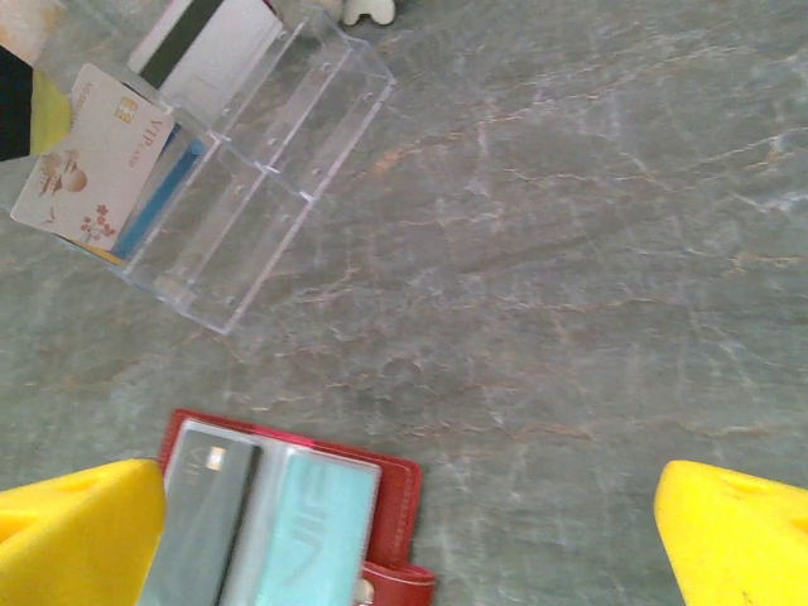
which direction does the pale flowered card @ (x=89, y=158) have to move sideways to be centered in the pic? right
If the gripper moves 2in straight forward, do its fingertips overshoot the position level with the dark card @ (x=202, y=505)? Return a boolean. false
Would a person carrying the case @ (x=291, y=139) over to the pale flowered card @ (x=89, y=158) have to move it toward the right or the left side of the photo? left
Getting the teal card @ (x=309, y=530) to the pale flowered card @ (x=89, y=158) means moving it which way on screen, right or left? left
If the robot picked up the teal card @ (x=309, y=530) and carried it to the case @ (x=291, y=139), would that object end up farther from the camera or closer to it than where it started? farther
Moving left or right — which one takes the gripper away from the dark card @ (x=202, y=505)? right
